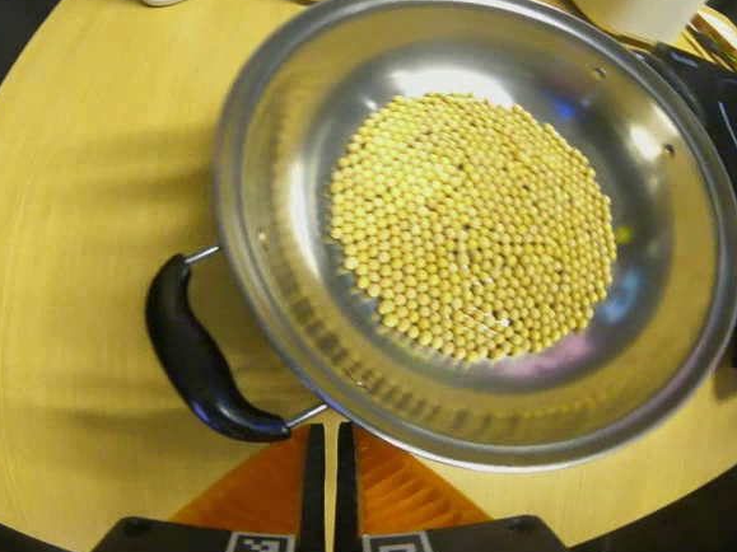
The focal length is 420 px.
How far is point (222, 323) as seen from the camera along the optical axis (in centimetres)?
19.2

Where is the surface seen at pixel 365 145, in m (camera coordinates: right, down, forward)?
(-0.001, -0.076, 0.202)

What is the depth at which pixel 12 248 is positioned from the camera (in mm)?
178

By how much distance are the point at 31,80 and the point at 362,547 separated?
386mm

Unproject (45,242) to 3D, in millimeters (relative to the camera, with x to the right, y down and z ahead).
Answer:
(-186, -18, 184)

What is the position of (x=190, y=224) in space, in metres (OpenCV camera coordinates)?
(-0.094, -0.030, 0.203)

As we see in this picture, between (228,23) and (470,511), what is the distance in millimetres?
361

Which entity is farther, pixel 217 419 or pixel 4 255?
pixel 4 255

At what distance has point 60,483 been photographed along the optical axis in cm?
14.9

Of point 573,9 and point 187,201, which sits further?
point 573,9

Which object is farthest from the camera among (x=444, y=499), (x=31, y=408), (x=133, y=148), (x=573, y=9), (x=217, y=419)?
(x=573, y=9)

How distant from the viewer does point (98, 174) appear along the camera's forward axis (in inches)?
7.89

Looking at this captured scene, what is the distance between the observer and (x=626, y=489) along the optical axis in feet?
0.62

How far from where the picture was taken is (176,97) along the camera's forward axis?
0.22 metres

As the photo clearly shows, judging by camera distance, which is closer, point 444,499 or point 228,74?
point 444,499

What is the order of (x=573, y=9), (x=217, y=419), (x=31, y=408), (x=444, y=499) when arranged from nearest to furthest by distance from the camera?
(x=444, y=499) → (x=217, y=419) → (x=31, y=408) → (x=573, y=9)

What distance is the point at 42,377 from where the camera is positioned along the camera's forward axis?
16.4cm

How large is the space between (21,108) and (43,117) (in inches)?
1.38

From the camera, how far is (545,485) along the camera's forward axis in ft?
0.62

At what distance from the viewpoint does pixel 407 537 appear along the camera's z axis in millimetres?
71

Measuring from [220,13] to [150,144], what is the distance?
15.9 centimetres

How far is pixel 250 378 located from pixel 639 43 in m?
0.49

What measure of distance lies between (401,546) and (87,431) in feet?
0.59
